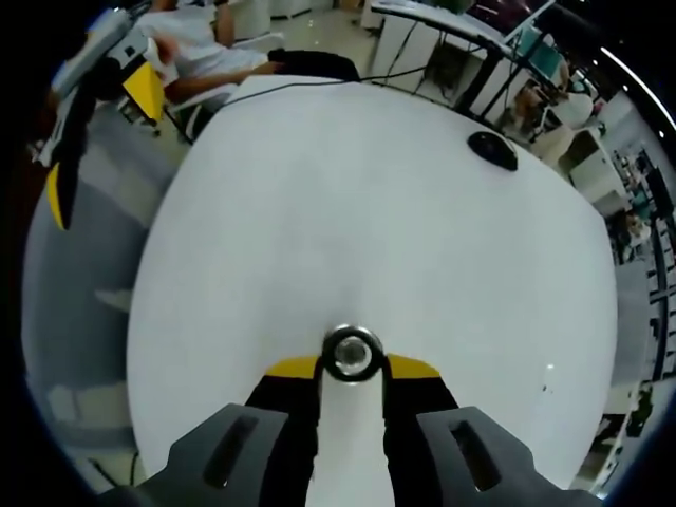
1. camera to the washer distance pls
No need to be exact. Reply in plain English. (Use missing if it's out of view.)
13 centimetres.
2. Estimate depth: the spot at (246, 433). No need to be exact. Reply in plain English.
4 centimetres or so.
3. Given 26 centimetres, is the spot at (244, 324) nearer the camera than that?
yes
